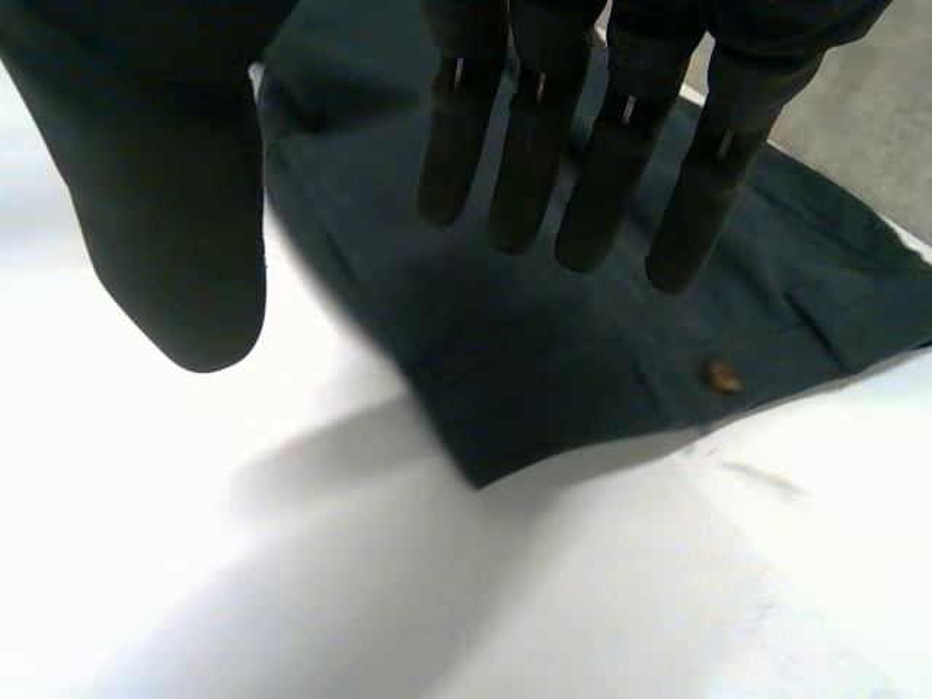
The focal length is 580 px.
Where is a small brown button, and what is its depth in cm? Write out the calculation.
Pixel: (718, 376)
Opposite edges: (704, 370), (742, 385)
Apparent span = sqrt((742 - 704)^2 + (385 - 370)^2) = 41 px
True span ≈ 2.0 cm
Depth = focal length * true span / apparent span = 580 * 2.0 / 41 = 28.3 cm
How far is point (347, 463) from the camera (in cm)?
20.1
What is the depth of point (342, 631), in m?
0.168
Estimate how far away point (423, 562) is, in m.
0.185
